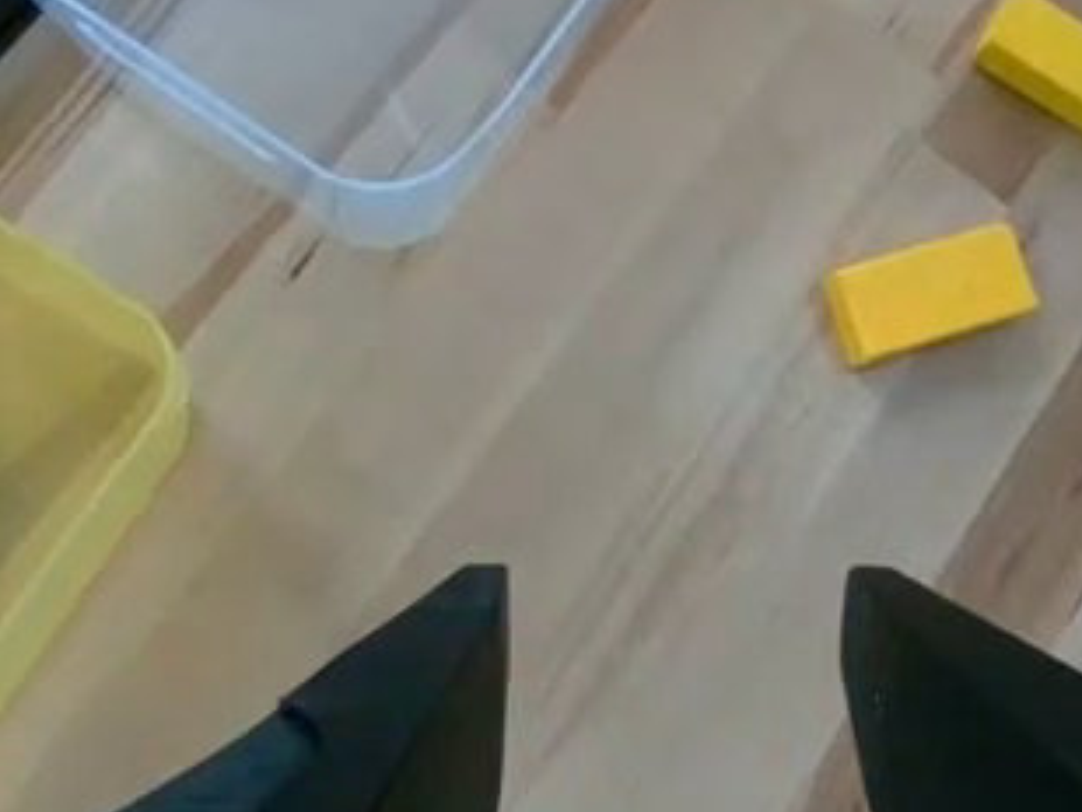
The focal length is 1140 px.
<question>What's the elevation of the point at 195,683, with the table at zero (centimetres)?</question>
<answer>Its height is 0.0 centimetres.</answer>
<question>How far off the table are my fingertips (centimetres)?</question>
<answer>The drop is 22.2 centimetres.</answer>
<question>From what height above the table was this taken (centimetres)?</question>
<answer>It's 33.1 centimetres up.</answer>
